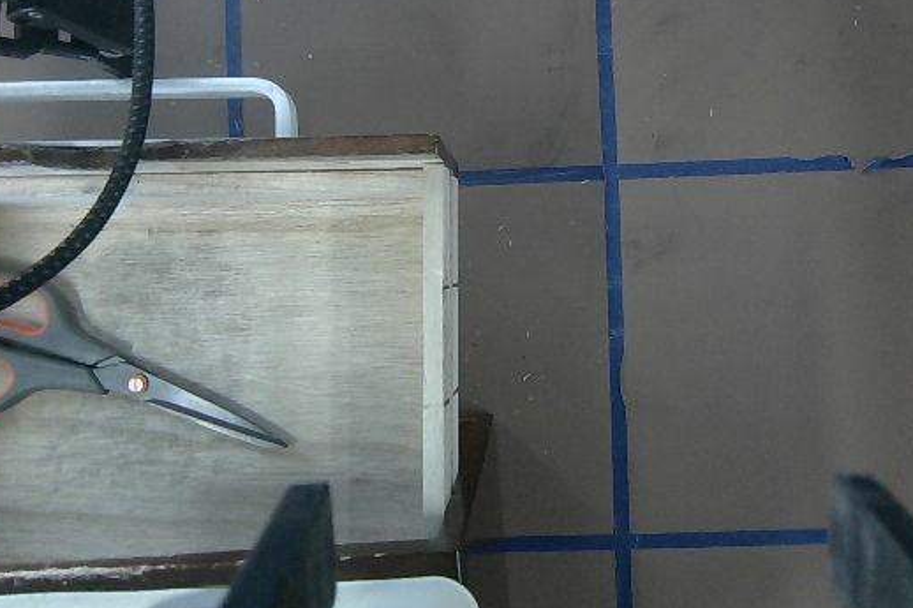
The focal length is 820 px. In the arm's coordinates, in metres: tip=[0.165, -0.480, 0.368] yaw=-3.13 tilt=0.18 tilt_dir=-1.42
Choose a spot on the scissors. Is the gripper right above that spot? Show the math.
Scissors: at (27, 349)
Where the gripper would land: (555, 333)
Gap right in the picture: about -0.267 m
Gap up in the picture: about 0.007 m
Picture right, in the arm's axes = (cos(yaw), sin(yaw)) = (cos(-3.13), sin(-3.13)) = (-1.000, -0.012)
Picture up, in the arm's axes = (-sin(yaw), cos(yaw)) = (0.012, -1.000)
Move = gap right * picture right + gap up * picture up = -0.267 * (-1.000, -0.012) + 0.007 * (0.012, -1.000) = (0.267, -0.004) m
Goal = tip + move = (0.165, -0.480) + (0.267, -0.004) = (0.432, -0.484) m
Length of the move = sqrt(0.267^2 + (-0.004)^2) = 0.267 m
Lined up (within 0.02 m)? 0.267 >= 0.02, so no
